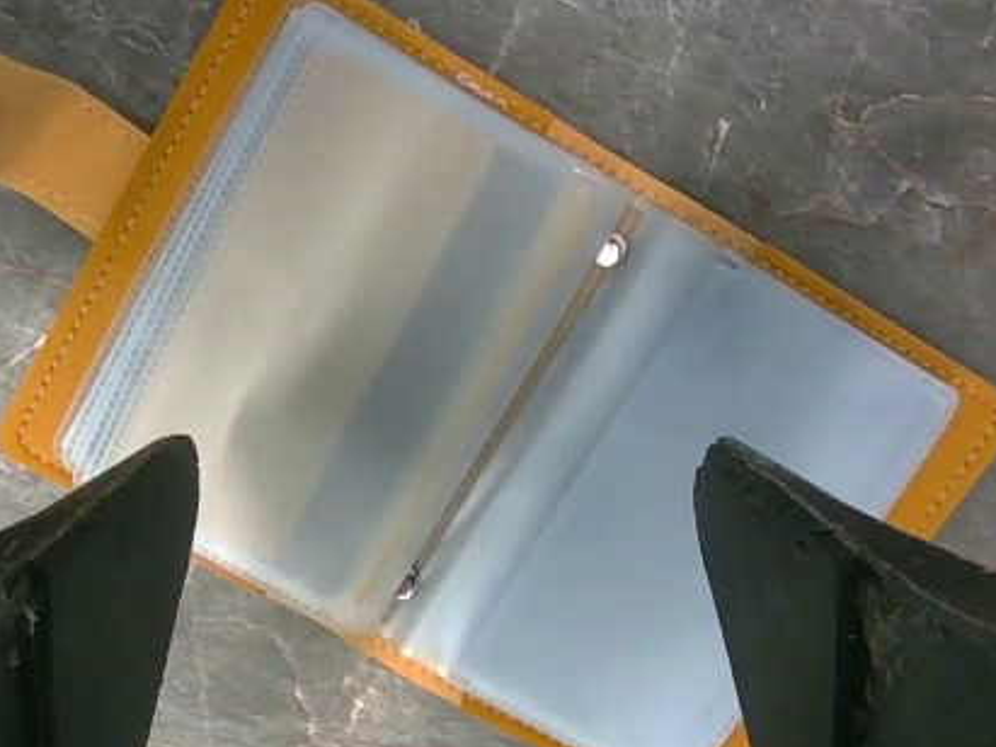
Report fingertip-to-card holder at (451, 348) range. (in metres)
Answer: about 0.025 metres
